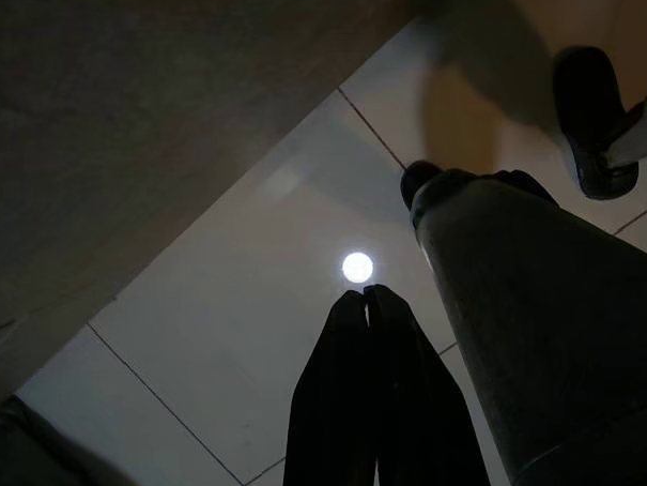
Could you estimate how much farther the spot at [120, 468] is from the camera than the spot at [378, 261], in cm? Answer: 16.8
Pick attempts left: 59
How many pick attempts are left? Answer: There are 59 pick attempts left.
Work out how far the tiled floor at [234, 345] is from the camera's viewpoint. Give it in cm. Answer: 71.9
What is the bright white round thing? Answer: It looks like a spot of light reflected on the floor.
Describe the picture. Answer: A dim view looking down at a pale tiled floor with a bright round spot of light, two dark gripper fingers at the bottom, a grey trouser-like leg with a dark shoe on the right, and another dark shoe at the upper right.
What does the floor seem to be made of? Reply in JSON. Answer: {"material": "tile"}
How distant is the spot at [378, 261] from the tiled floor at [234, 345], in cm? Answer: 27.7
